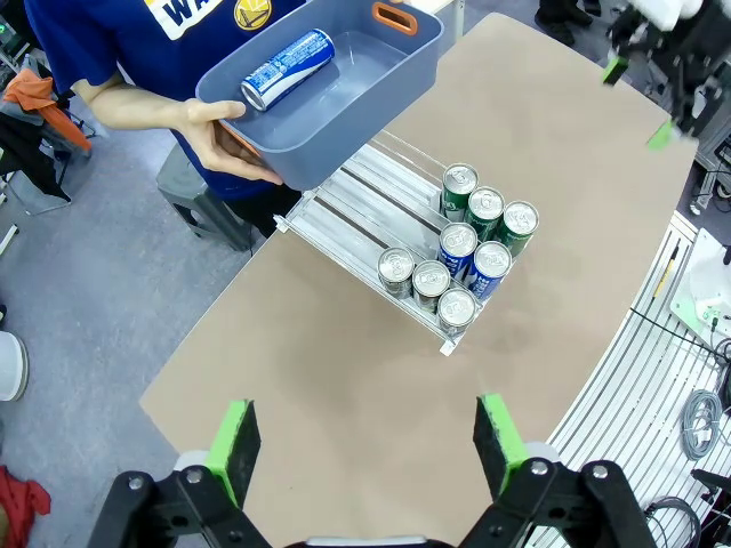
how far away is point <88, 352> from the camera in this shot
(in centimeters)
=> 166.0 cm
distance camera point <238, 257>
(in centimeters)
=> 171.5 cm
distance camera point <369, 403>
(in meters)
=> 0.638 m
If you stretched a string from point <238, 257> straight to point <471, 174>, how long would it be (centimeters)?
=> 134.6 cm
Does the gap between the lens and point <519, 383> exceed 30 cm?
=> Yes
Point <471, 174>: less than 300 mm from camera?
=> No
